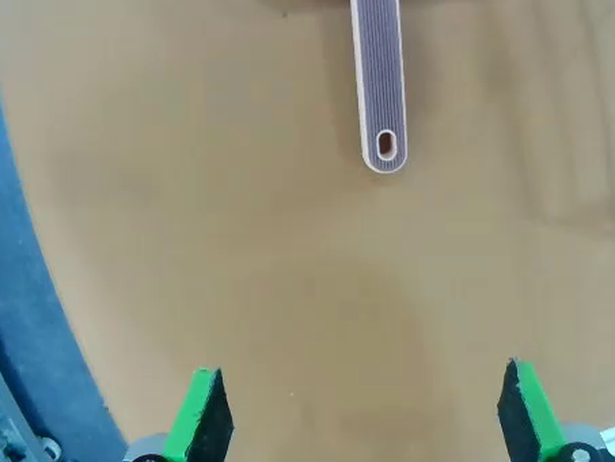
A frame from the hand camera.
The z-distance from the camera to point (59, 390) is 134 centimetres.
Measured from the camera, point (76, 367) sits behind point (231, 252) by 101 centimetres.
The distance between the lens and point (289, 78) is 27 centimetres.
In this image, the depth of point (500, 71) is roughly 26 centimetres.
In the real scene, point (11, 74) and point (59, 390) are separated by 134 centimetres, point to point.
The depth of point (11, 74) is 27 centimetres.
